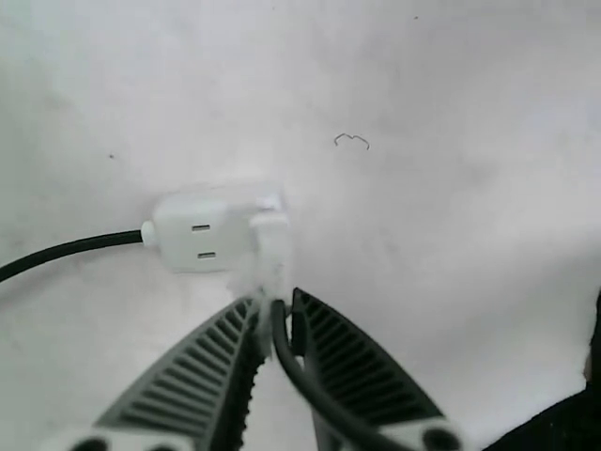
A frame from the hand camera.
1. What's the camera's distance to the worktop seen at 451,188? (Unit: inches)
6.4 inches
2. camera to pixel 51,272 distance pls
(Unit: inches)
7.6 inches
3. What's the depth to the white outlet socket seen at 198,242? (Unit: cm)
16.6 centimeters
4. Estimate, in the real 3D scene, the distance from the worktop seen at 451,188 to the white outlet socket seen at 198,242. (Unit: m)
0.099 meters
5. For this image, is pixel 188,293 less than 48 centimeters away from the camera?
yes
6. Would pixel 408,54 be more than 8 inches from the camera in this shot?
no
